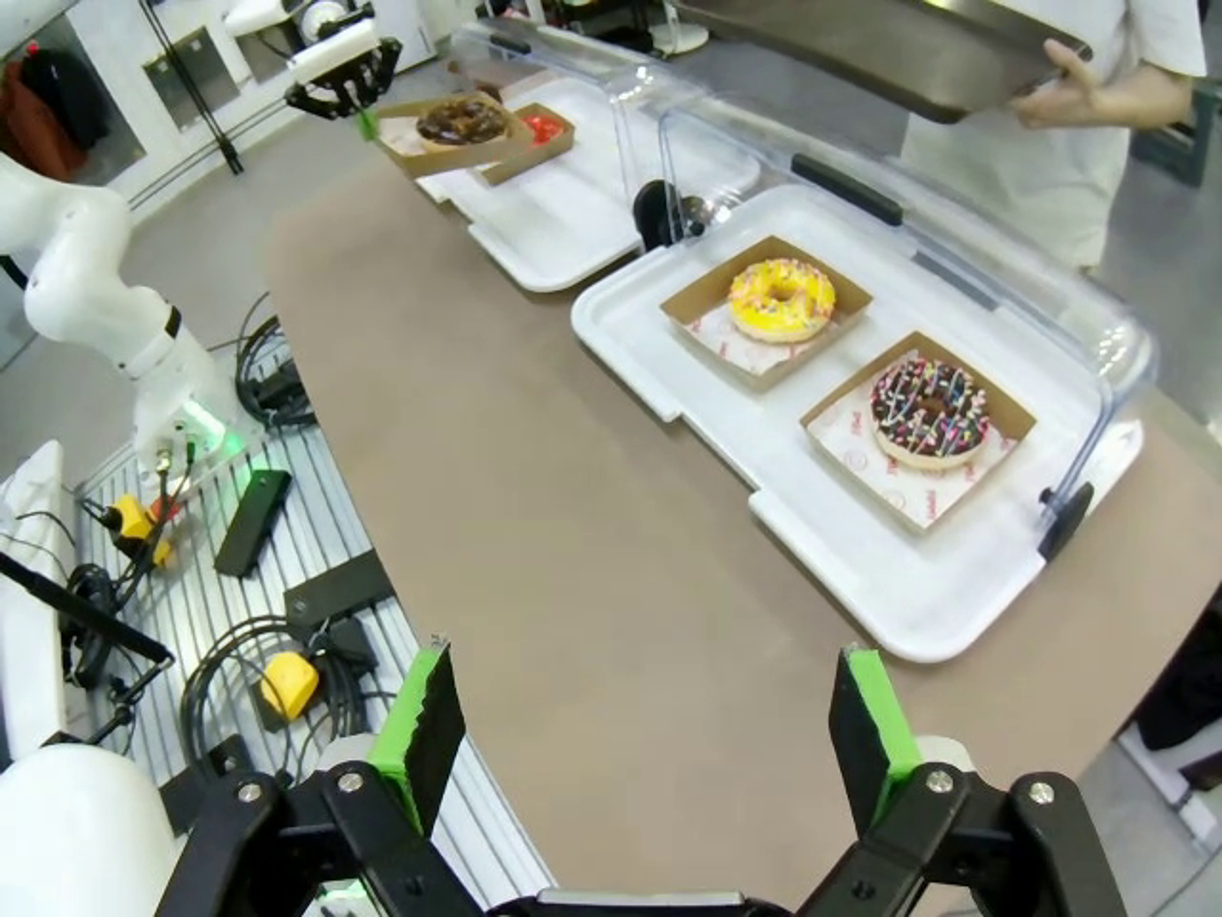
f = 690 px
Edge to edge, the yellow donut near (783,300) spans 91 mm.
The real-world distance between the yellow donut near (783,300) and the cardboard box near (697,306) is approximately 80 mm.
